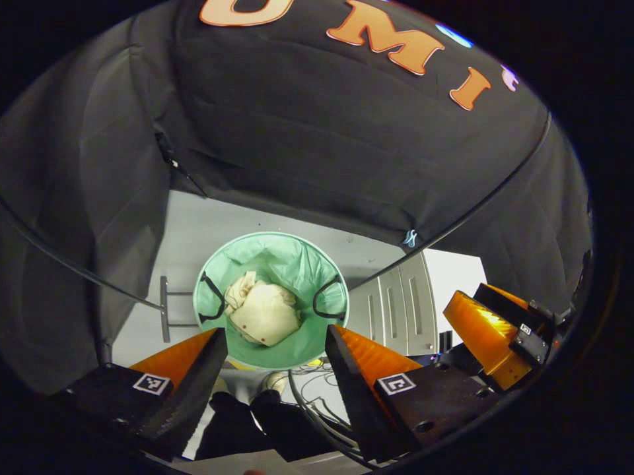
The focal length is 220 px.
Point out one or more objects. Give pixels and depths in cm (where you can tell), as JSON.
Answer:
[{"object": "clothes", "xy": [263, 313]}, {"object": "light grey floor", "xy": [197, 224], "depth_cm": 88.3}, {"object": "laundry hamper", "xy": [214, 281], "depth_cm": 45.5}, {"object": "white cabinet", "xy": [395, 310], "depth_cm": 65.3}]

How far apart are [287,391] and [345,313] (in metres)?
0.48

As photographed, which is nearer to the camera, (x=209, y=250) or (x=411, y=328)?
(x=411, y=328)

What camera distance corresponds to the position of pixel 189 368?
0.07 m

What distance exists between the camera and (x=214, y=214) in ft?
3.11

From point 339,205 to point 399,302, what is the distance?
607mm

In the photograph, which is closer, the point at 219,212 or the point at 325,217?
the point at 219,212

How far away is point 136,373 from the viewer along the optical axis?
0.161 feet

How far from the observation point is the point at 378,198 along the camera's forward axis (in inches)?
39.01

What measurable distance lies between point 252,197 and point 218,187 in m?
0.18

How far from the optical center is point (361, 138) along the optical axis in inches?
27.58

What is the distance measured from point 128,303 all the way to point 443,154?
1473mm

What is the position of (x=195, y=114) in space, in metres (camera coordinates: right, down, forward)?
(-0.422, -0.538, 0.567)

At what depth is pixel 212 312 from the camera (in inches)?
16.54

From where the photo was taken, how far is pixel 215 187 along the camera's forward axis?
2.999 ft

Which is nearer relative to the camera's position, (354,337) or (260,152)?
(354,337)

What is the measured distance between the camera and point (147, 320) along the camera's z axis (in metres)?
0.58

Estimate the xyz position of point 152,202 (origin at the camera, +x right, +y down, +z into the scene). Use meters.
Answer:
(-0.704, -0.184, 0.700)
